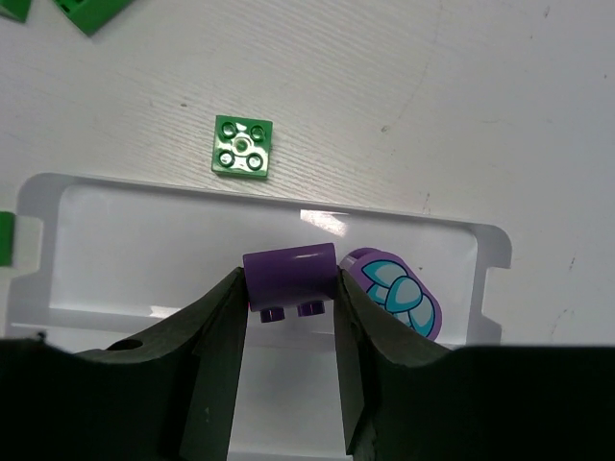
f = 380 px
The camera is separated from the spot at (473, 267) by twenty-four centimetres.
The real-world distance between the spot at (369, 117) and the spot at (473, 267) is approximately twelve centimetres.
Depth-wise, of the spot at (47, 414) and the spot at (369, 117), the nearer is the spot at (47, 414).
Measured from the camera, the closer of the spot at (465, 18) and the spot at (138, 372) is the spot at (138, 372).
The depth of the spot at (556, 97) is twenty-four centimetres.
From where the picture was taken, the spot at (488, 151) is about twenty-four centimetres away.
As the crow flies, the spot at (488, 151) to the spot at (47, 414) is twenty-six centimetres.
